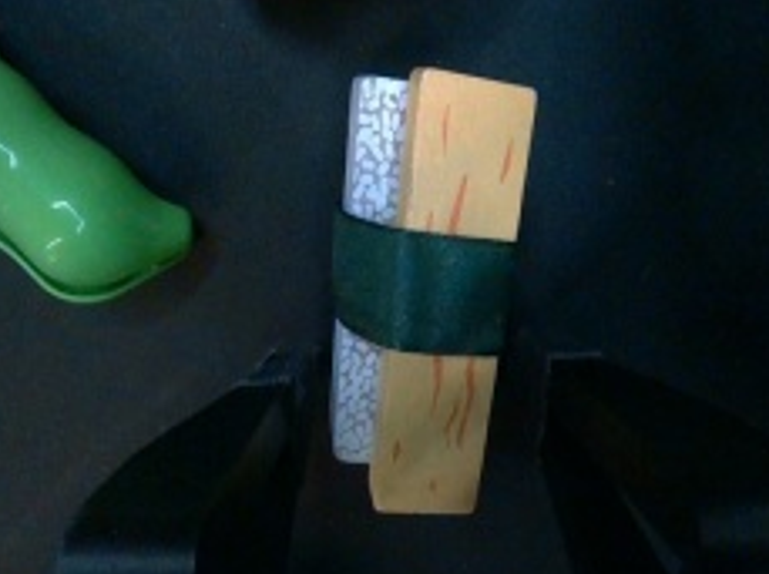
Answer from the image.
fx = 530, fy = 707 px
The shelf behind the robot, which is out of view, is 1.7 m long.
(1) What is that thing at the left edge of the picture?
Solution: It's a shiny green object that looks like a toy vegetable, perhaps a pea pod or a pepper.
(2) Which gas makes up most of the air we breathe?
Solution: Nitrogen makes up most of the air, at about 78 percent.
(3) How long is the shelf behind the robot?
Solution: The shelf behind the robot is 1.7 m long.
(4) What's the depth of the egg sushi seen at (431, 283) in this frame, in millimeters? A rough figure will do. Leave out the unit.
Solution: 117
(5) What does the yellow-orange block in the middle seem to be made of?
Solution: It seems to be made of painted wood.
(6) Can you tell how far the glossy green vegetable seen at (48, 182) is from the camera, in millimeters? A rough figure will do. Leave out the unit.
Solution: 119
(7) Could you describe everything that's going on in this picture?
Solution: A toy piece of sushi, with a yellow-orange top, a white speckled base and a dark green band, lies on a dark surface. Part of a shiny green object that looks like a toy vegetable shows at the left edge. Two black gripper fingers reach in from the bottom on either side of the sushi.
